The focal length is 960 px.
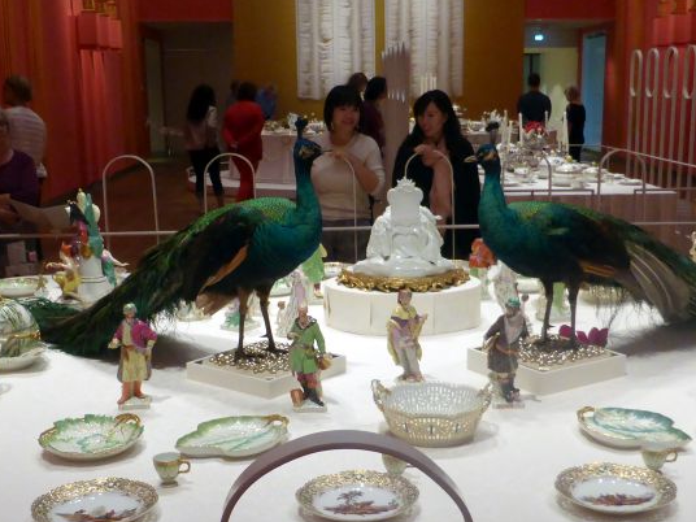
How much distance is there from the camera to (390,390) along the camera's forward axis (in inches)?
90.5

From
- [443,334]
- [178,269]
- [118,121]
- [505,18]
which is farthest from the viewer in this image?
[118,121]

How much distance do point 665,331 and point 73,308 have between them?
1939 millimetres

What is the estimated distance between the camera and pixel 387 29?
11136 mm

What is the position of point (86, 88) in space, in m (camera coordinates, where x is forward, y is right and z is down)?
(12.88, -3.43, -2.24)

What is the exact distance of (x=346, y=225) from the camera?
15.0 ft

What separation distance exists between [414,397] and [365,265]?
1048 millimetres

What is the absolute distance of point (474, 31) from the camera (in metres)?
11.3

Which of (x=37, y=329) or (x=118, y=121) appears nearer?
(x=37, y=329)

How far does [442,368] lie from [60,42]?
32.9ft

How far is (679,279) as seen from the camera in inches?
112

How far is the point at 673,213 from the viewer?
6.21 meters

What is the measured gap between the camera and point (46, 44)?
36.2 feet

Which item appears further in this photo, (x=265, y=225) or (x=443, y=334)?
(x=443, y=334)

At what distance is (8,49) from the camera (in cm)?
953

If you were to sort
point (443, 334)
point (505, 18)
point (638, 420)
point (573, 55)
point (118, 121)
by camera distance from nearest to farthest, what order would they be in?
point (638, 420) → point (443, 334) → point (505, 18) → point (118, 121) → point (573, 55)

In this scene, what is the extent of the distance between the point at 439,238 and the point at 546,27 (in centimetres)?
1521

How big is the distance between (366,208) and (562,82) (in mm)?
14233

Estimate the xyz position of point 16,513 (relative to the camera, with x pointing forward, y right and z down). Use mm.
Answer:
(1824, -634, 484)

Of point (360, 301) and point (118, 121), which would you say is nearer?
point (360, 301)

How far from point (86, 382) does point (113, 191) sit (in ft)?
34.6

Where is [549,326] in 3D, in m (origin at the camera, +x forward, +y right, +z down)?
(3.15, 0.67, 0.22)

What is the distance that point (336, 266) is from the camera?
404 cm
